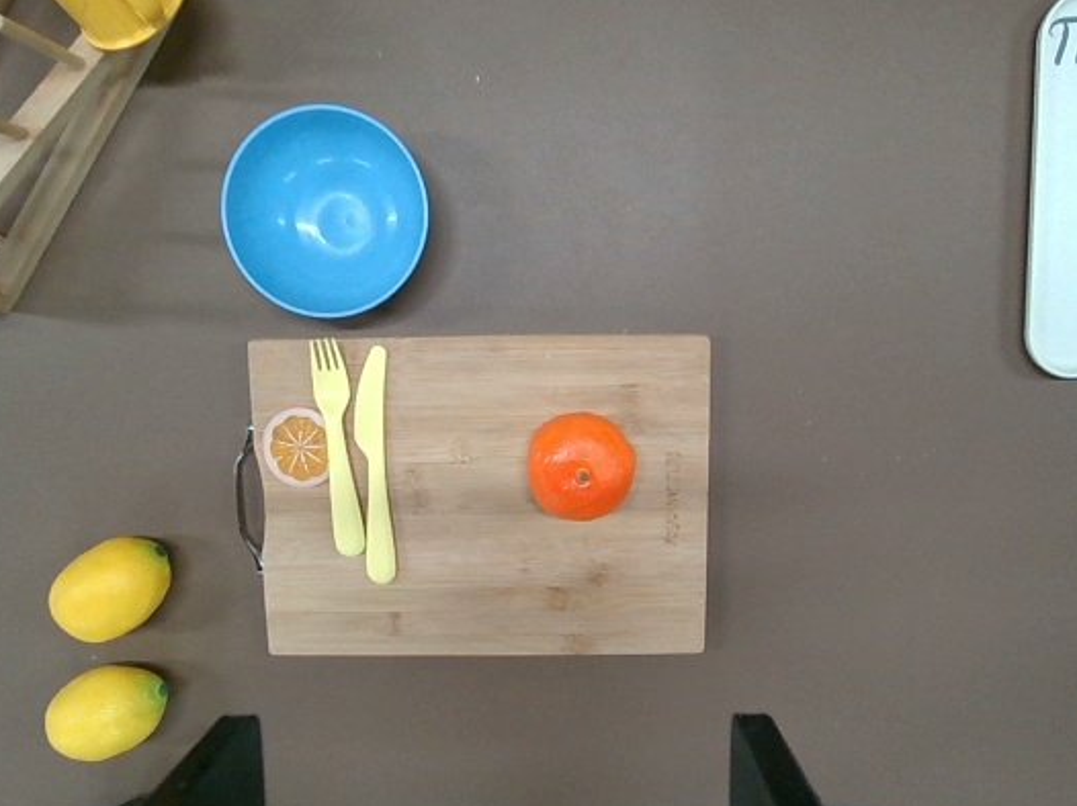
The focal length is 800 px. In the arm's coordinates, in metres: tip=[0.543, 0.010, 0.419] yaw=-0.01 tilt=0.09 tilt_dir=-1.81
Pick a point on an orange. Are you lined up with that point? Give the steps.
Orange: pixel (580, 453)
Going straight down, the gripper lands at: (545, 426)
Gap right in the picture ≈ 0.023 m
Gap up in the picture ≈ -0.014 m
Picture right, in the arm's axes = (cos(yaw), sin(yaw)) = (cos(-0.01), sin(-0.01)) = (1.000, -0.010)
Picture up, in the arm's axes = (-sin(yaw), cos(yaw)) = (0.010, 1.000)
Move = gap right × picture right + gap up × picture up = 0.023 × (1.000, -0.010) + (-0.014) × (0.010, 1.000) = (0.023, -0.014) m
Goal = tip + move = (0.543, 0.010) + (0.023, -0.014) = (0.566, -0.004) m
Length of the move = √(0.023² + (-0.014)²) = 0.027 m
Lined up (within 0.02 m)? 0.027 ≥ 0.02, so no
